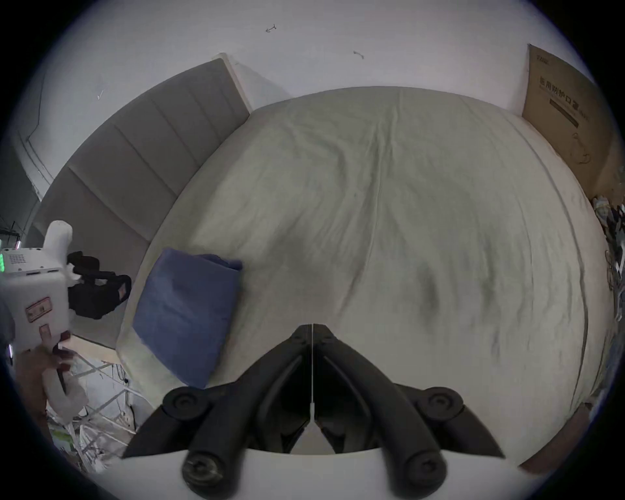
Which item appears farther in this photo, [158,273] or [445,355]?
[158,273]

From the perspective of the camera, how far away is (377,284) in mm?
196

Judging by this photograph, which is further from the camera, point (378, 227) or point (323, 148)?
point (323, 148)

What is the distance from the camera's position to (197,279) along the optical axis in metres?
0.208

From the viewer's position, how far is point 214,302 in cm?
20.8

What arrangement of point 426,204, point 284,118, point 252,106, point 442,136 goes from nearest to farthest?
1. point 426,204
2. point 442,136
3. point 284,118
4. point 252,106

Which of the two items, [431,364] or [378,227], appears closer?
[431,364]

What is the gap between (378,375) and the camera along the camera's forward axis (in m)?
0.058

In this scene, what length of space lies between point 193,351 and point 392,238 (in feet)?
0.944

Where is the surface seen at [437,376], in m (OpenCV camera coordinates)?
(0.127, 0.127, 0.129)

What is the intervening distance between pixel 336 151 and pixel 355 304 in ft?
0.978

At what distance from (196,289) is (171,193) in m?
0.432

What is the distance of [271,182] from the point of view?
1.113ft

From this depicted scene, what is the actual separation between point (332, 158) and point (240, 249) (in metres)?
0.238

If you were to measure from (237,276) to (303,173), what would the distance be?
0.723 ft

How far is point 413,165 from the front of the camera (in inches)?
10.63

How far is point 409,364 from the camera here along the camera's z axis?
0.146 m

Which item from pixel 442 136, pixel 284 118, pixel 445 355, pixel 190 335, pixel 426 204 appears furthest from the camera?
pixel 284 118

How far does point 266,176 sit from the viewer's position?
355 millimetres

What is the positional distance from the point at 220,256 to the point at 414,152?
0.397 metres

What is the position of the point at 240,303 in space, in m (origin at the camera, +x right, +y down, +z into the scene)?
(-0.096, 0.071, 0.230)

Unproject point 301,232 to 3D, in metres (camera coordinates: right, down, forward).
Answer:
(-0.015, -0.025, 0.258)

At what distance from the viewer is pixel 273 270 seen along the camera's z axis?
0.241m
